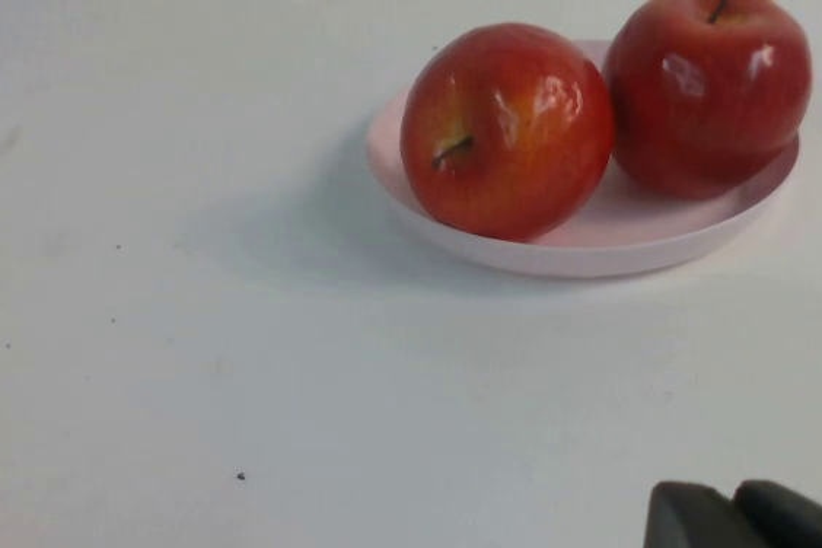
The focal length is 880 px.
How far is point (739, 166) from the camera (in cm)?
33.6
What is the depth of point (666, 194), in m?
0.356
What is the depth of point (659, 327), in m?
0.321
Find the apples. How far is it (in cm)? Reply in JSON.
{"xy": [509, 130], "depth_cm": 30.5}
